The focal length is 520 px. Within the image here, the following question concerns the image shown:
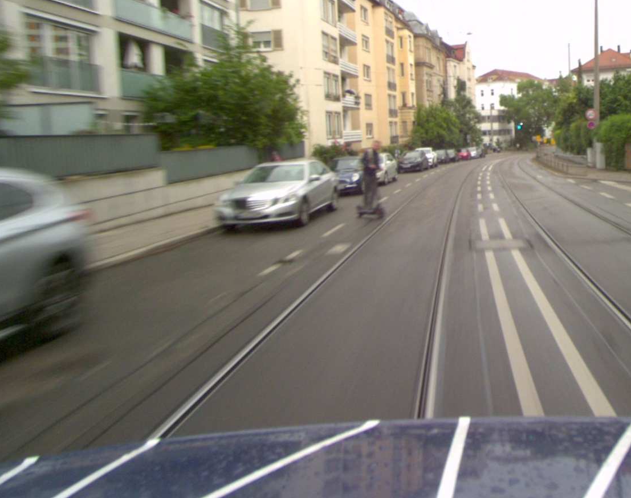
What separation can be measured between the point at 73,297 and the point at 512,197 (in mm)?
13613

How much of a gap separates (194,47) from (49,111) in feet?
35.0

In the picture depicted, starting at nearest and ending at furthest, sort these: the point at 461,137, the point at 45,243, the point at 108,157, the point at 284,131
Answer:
the point at 45,243
the point at 108,157
the point at 284,131
the point at 461,137

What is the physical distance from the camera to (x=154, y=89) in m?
21.5

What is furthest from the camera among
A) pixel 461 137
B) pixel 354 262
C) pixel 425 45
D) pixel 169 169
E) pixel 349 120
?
pixel 461 137

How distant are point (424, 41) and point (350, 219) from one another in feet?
197

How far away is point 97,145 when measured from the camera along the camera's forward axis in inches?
506

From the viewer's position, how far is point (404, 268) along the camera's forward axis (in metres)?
7.51

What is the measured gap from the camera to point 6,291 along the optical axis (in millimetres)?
5103

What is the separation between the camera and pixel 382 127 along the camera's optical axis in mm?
52598

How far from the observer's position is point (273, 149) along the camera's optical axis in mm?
24924

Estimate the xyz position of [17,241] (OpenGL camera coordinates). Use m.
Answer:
(-2.38, 0.13, -5.35)

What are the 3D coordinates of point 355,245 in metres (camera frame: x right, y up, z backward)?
(0.79, 0.07, -9.75)

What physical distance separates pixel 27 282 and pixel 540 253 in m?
6.35

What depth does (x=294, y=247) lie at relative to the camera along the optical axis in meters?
10.2

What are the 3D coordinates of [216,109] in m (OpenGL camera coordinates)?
(-3.39, 5.12, -20.13)

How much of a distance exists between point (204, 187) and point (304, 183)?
212 inches

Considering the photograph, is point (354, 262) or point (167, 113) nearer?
point (354, 262)

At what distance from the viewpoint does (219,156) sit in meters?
18.2

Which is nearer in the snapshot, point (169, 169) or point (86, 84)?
point (169, 169)

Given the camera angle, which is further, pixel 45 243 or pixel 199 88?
pixel 199 88

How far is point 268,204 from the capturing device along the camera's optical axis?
1156 centimetres

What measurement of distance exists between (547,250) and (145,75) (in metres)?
18.2
